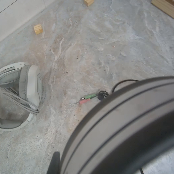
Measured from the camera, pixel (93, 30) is 44 centimeters away.
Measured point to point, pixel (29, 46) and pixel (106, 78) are 31 centimeters apart.
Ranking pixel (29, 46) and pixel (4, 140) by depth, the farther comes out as pixel (29, 46).
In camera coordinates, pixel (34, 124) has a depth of 32 centimeters.
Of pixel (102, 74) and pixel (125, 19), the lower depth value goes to pixel (102, 74).
